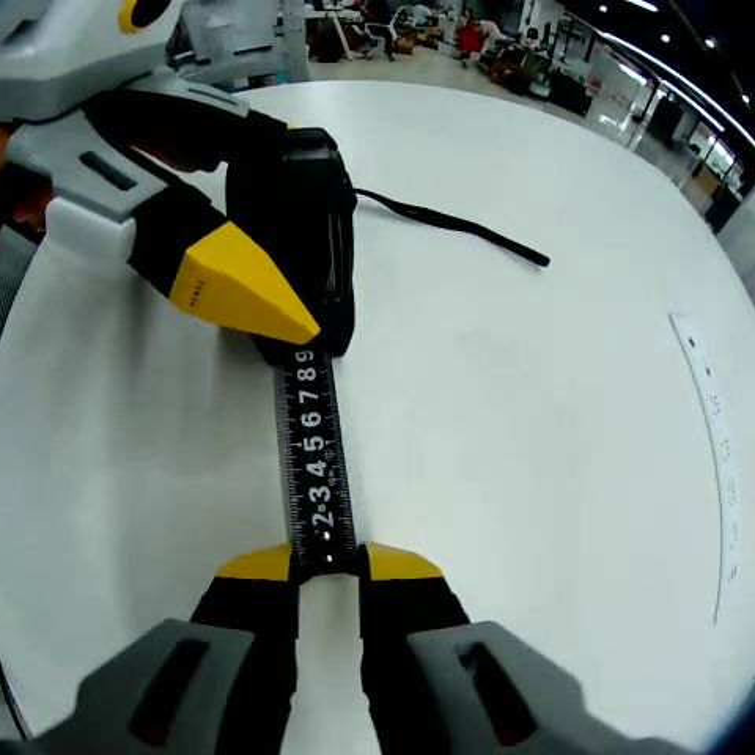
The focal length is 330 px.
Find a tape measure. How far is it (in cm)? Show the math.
Position in the image: (315, 475)
Endpoints: (282, 468), (343, 459)
Size in pixels = sqrt((343 - 282)**2 + (468 - 459)**2) = 62 px
Actual size ~ 2.3 cm
Distance from the camera = focal length * actual size / size in pixels = 330 * 2.3 / 62 = 12.2 cm
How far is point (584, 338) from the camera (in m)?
0.161
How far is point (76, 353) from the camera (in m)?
0.159
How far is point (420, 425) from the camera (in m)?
0.143
